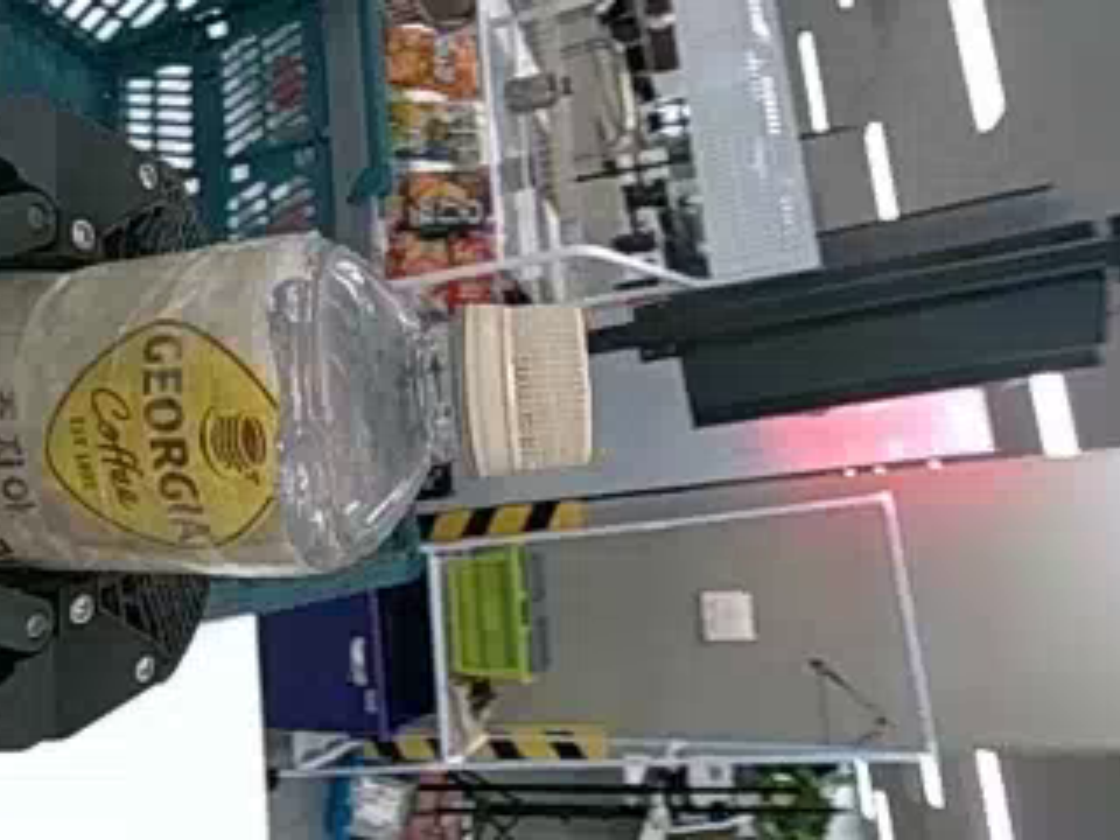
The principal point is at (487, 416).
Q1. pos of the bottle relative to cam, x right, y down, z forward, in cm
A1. (-4.7, -0.1, 11.6)

